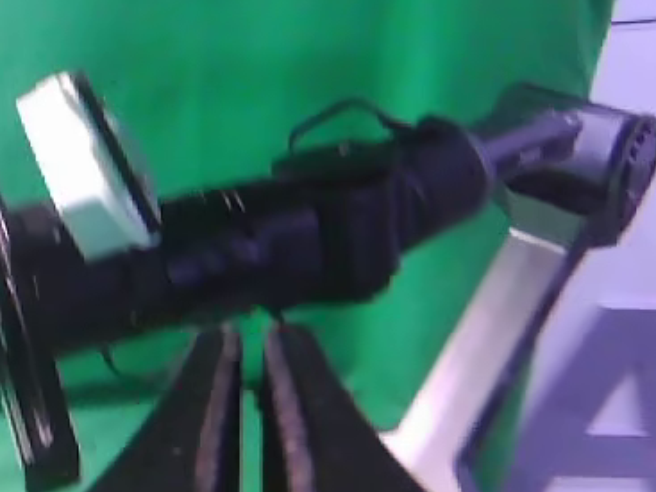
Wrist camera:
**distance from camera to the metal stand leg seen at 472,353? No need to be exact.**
From where the picture was taken, the metal stand leg seen at 472,353 is about 0.64 m away.

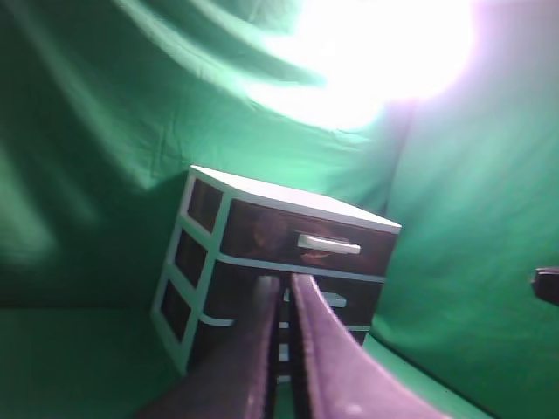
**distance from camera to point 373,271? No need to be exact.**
From where the picture was taken, point 373,271 is about 0.75 m away.

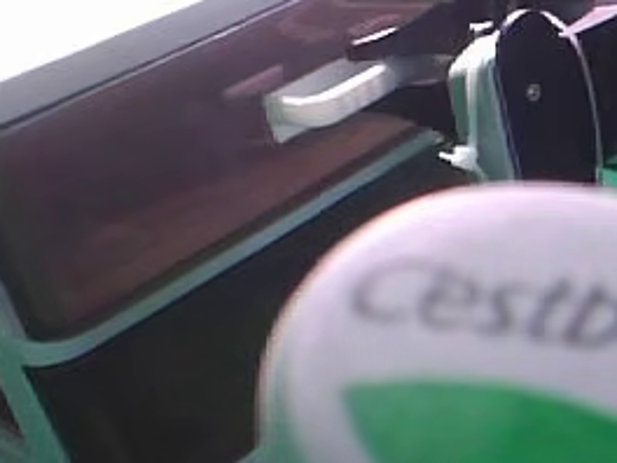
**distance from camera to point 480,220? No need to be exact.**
From where the picture was taken, point 480,220 is about 0.07 m away.

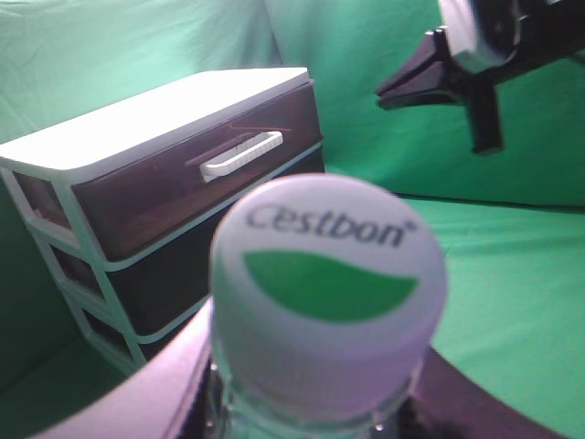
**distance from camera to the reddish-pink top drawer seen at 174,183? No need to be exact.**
From where the picture was taken, the reddish-pink top drawer seen at 174,183 is about 0.46 m away.

